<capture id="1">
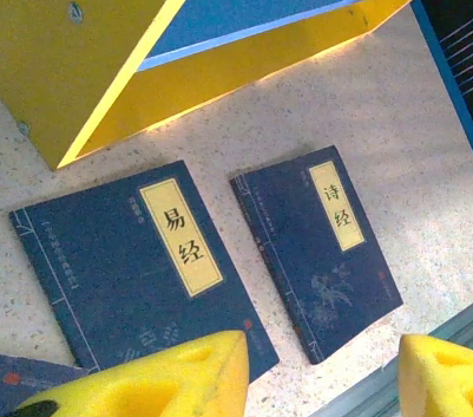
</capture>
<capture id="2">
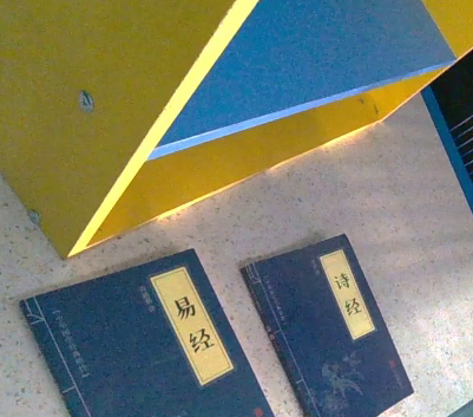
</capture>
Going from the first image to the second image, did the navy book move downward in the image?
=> Yes.
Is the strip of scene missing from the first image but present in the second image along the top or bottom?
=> Top.
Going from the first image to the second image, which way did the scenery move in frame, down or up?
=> Down.
